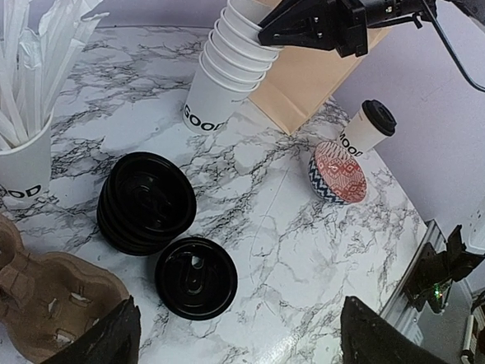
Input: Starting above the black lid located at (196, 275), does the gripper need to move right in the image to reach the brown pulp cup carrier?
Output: no
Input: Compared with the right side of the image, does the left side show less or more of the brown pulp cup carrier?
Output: more
